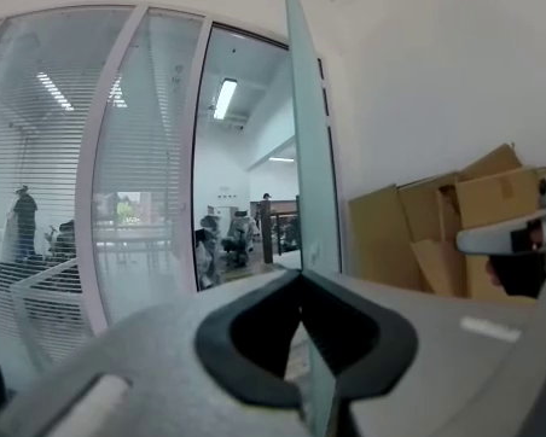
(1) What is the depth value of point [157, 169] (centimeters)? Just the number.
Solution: 67.6
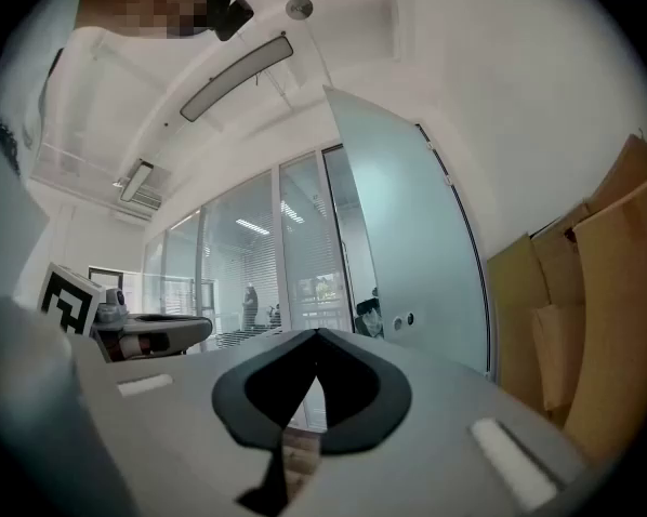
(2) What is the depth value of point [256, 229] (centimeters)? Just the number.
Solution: 128.2
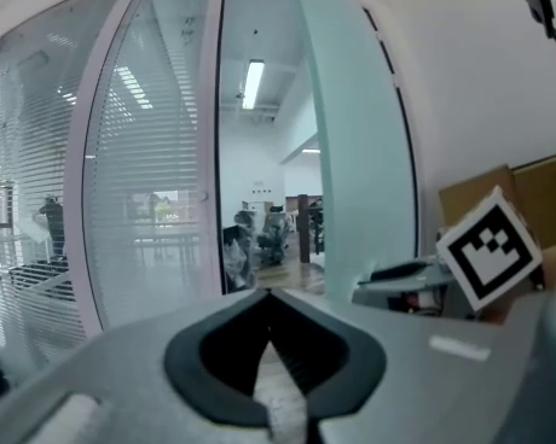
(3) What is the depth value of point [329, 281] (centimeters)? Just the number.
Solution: 62.3
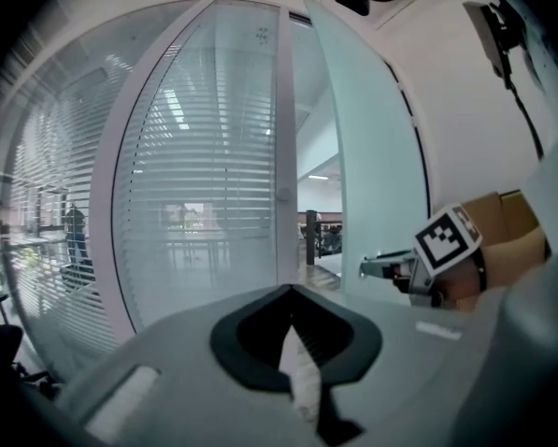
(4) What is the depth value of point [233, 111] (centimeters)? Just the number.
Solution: 26.8
